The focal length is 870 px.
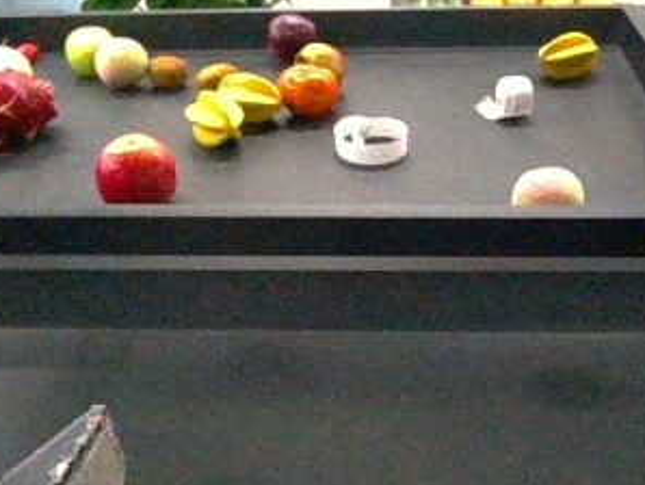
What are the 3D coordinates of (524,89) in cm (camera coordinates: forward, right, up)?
(120.4, 28.7, 21.7)

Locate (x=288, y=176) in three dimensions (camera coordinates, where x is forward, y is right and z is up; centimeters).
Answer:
(110.1, -4.1, 8.4)

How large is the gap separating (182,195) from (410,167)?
28.7 cm

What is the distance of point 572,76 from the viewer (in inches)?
52.19

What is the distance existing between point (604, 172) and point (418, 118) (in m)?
0.29

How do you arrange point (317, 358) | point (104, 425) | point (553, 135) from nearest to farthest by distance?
point (104, 425) < point (317, 358) < point (553, 135)

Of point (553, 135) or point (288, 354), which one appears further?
point (553, 135)

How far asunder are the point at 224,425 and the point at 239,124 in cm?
55.5

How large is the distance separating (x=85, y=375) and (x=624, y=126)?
0.79 metres

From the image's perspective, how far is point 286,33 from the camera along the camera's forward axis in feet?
4.73

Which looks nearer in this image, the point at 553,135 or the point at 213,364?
the point at 213,364

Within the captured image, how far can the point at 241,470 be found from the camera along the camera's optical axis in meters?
0.68

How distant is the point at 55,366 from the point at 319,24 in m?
0.89

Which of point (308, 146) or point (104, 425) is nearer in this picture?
point (104, 425)

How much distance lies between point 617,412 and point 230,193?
55.1 cm

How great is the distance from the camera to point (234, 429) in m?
0.72

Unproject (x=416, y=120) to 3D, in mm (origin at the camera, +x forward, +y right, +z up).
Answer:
(1225, 135, 175)

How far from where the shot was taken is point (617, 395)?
71.9 centimetres

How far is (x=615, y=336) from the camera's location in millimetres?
784

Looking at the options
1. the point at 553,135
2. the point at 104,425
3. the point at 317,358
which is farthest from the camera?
the point at 553,135

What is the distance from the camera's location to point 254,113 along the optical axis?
4.013ft

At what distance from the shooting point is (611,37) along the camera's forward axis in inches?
57.43

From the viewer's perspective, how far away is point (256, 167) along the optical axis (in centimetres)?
112.4
